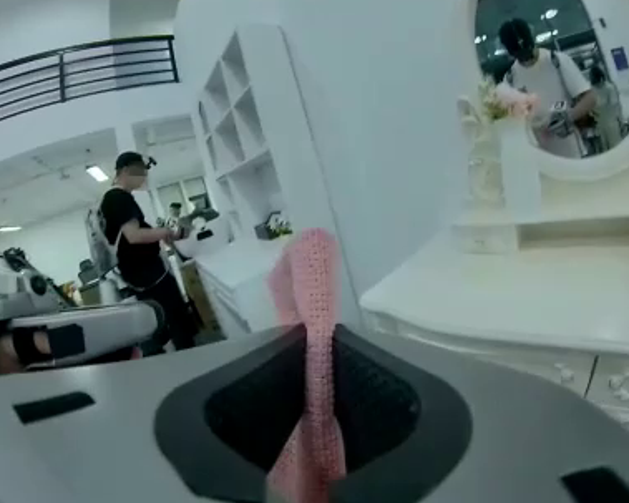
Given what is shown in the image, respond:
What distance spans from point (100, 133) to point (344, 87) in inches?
108.62

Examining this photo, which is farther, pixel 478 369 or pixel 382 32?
pixel 382 32

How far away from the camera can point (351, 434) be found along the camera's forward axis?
95 mm

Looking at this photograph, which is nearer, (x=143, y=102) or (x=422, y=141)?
(x=422, y=141)

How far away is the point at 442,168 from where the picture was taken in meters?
0.726

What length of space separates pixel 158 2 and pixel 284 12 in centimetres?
281.5

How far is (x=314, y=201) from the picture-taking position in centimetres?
95.3

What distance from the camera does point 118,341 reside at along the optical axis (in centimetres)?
13.9

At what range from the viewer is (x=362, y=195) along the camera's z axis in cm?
107.2

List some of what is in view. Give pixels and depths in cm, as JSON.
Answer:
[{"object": "pink knitted cloth", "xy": [301, 286], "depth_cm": 10.9}]

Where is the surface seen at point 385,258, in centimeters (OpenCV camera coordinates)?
(33.5, 3.6, 116.3)

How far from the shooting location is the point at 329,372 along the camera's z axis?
10.3 centimetres

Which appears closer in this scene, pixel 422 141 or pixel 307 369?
pixel 307 369

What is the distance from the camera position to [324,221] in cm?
99.0

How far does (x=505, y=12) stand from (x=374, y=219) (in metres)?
0.883

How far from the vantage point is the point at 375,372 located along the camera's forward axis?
78mm

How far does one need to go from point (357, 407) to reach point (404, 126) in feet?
2.822

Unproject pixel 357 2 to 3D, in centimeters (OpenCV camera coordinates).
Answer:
(14.0, -81.5, 57.6)
